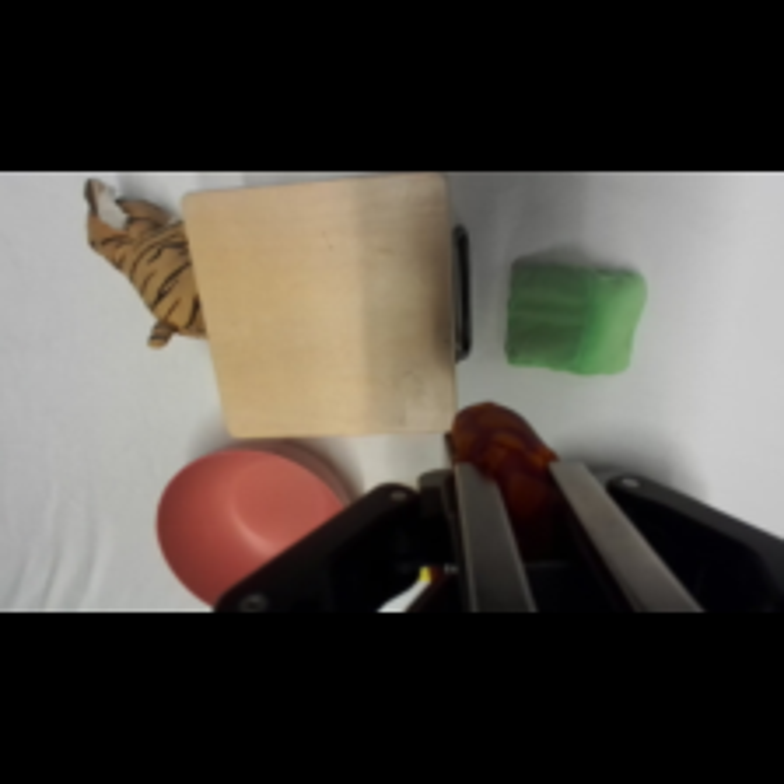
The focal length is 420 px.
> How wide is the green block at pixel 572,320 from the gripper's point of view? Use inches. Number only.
3.5
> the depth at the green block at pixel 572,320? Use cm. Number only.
30.2
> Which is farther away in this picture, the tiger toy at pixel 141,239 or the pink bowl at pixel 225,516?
pink bowl
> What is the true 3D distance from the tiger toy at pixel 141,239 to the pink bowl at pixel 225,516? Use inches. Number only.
10.0
